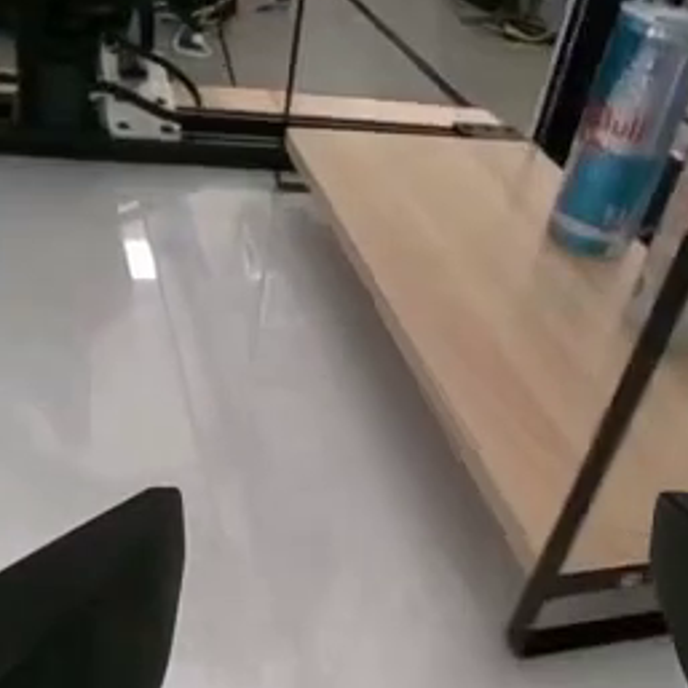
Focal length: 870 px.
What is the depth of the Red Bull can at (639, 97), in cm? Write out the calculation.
True span ≈ 14.1 cm
Opposite edges: (580, 251), (674, 7)
Apparent span = √((674 - 580)² + (251 - 7)²) = 261 px
Depth = focal length · true span / apparent span = 870 · 14.1 / 261 = 47.0 cm
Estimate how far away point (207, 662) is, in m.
0.31
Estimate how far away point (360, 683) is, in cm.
31.1
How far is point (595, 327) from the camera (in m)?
0.45
